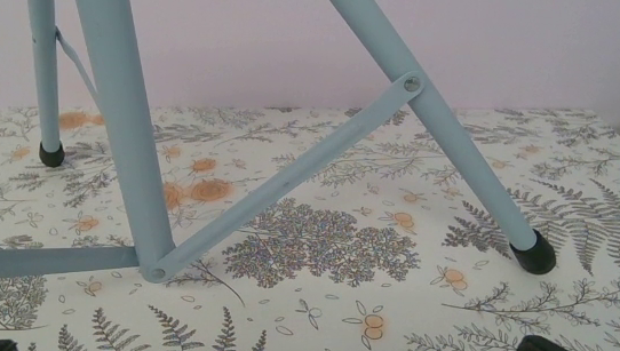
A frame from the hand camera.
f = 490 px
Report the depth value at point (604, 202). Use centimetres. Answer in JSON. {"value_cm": 35.9}
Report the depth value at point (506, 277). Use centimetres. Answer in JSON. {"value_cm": 29.4}
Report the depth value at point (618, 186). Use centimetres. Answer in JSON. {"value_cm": 37.6}
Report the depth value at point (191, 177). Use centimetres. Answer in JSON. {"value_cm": 38.1}
